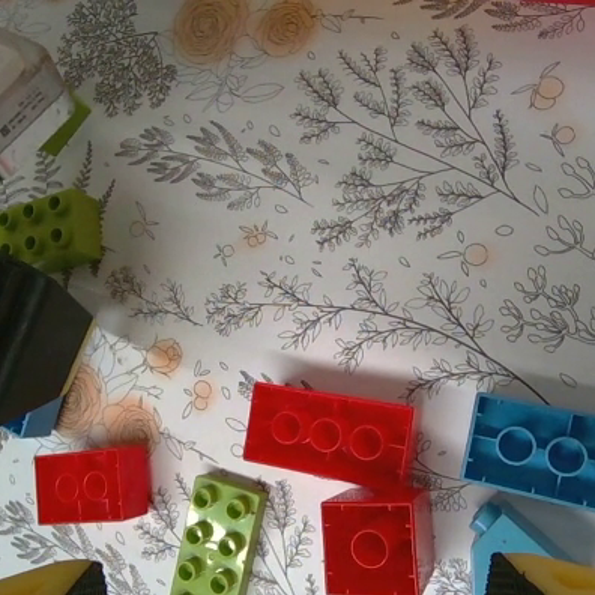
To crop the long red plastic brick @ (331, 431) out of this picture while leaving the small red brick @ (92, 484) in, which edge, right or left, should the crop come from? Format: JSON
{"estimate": "right"}

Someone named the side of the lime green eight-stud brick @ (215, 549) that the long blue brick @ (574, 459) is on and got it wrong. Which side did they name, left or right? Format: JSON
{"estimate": "left"}

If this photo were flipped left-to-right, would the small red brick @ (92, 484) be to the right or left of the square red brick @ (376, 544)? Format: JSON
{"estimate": "right"}

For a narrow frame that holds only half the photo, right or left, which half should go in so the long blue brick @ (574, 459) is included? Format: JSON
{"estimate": "right"}

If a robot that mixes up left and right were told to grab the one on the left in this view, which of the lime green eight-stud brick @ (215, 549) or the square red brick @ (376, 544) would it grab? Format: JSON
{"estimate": "the square red brick"}

